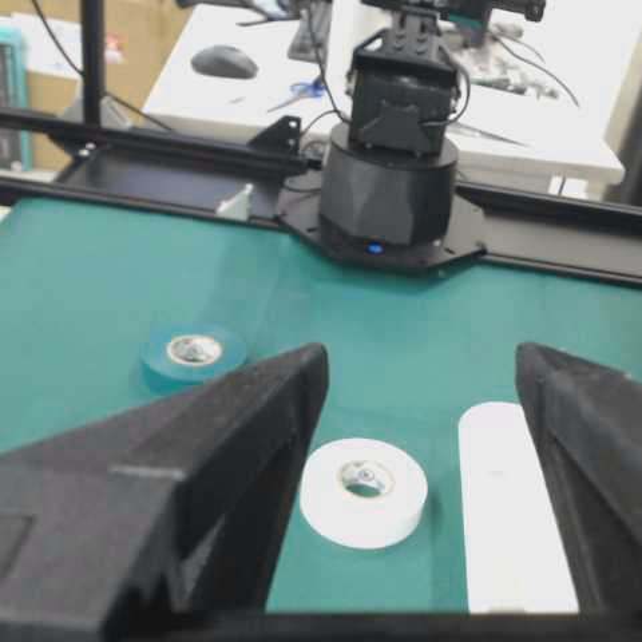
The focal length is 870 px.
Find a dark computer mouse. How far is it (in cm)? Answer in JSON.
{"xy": [224, 60], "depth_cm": 133.5}
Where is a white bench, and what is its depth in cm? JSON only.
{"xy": [535, 134], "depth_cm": 133.6}
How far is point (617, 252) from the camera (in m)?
0.930
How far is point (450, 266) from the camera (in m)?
0.829
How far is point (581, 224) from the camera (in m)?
0.981
